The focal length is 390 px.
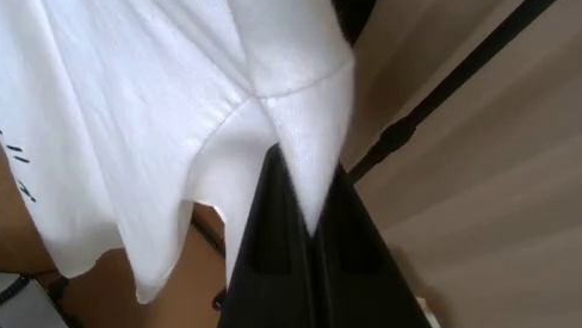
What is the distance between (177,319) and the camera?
106.8 cm

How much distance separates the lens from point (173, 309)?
1.076 metres

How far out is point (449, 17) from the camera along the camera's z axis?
671 mm

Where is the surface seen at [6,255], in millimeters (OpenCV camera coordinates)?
(-794, 257, 1017)

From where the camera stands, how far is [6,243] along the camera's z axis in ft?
3.382

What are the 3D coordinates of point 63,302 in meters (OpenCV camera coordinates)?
(-0.606, 0.370, 0.980)

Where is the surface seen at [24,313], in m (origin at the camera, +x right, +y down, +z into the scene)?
(-0.570, 0.320, 0.779)

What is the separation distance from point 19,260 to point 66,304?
198 mm

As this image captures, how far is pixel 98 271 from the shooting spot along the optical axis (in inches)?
41.59

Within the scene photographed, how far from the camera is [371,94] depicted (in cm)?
93.2

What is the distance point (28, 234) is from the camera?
106.1 centimetres

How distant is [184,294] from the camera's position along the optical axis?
1104 millimetres

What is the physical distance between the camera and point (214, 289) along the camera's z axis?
3.740 ft

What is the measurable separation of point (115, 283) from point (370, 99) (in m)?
0.857

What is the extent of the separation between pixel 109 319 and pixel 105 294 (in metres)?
0.069
